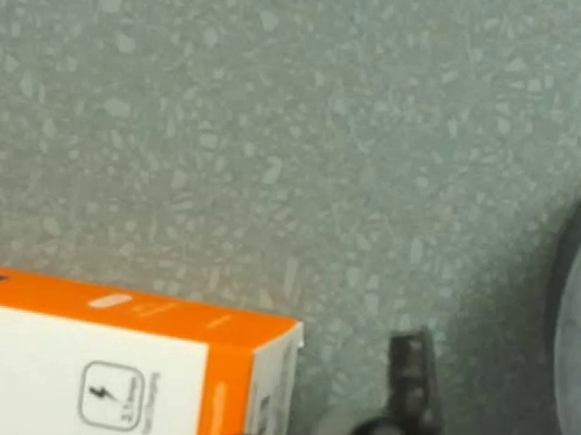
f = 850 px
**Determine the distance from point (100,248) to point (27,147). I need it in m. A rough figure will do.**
Approx. 0.03 meters

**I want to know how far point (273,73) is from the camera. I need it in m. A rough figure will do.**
Approx. 0.23 meters

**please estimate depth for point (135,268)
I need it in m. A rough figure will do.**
Approx. 0.24 meters

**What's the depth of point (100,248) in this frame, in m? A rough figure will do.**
Approx. 0.24 meters

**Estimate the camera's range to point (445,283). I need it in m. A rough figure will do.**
Approx. 0.22 meters

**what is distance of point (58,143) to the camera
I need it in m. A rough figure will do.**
Approx. 0.24 meters

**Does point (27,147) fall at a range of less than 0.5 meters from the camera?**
Yes

